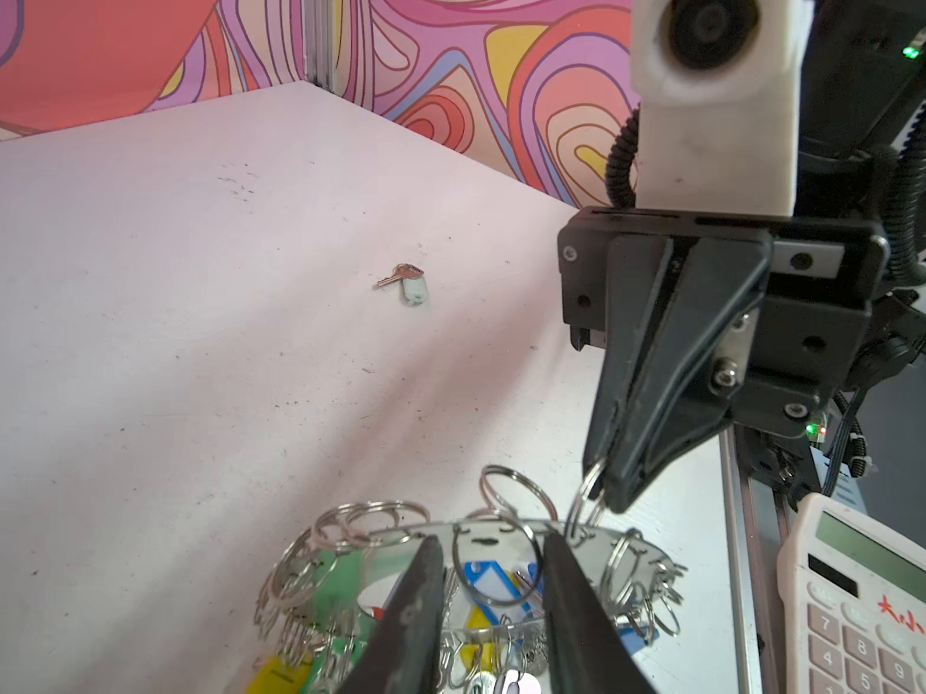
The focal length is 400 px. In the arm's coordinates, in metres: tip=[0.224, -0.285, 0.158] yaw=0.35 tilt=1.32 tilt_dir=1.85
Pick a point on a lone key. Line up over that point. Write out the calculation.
Lone key: pixel (410, 286)
Going straight down, the gripper lands at: (410, 684)
Offset right in the picture ~ -0.044 m
Offset up in the picture ~ 0.276 m
Picture right, in the arm's axes = (cos(yaw), sin(yaw)) = (cos(0.35), sin(0.35)) = (0.939, 0.343)
Picture up, in the arm's axes = (-sin(yaw), cos(yaw)) = (-0.343, 0.939)
Move = offset right * picture right + offset up * picture up = -0.044 * (0.939, 0.343) + 0.276 * (-0.343, 0.939) = (-0.136, 0.244) m
New position = tip + move = (0.224, -0.285) + (-0.136, 0.244) = (0.088, -0.041) m
Distance to move = sqrt((-0.136)**2 + 0.244**2) = 0.279 m
Lined up before the move (within 0.02 m)? 0.279 >= 0.02, so no
